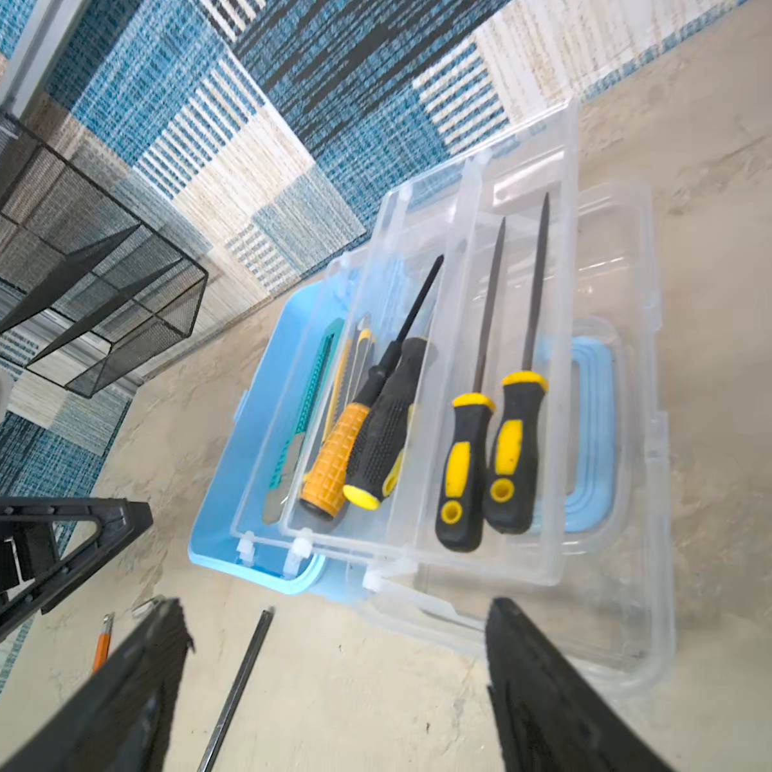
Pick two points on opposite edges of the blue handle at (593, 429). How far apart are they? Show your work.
True size ≈ 11.9 cm
Edge pixels: (589, 531), (597, 340)
Size in the image = √((597 − 589)² + (531 − 340)²) = 191 px
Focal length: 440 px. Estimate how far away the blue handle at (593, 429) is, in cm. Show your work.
Distance = focal length × true size ÷ size in the image = 440 × 11.9 ÷ 191 = 27.4 cm
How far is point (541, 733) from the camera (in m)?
0.072
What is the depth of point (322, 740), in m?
0.280
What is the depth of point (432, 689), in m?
0.253
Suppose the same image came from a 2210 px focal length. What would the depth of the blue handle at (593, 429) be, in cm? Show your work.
Distance = focal length × true size ÷ size in the image = 2210 × 11.9 ÷ 191 = 137.7 cm
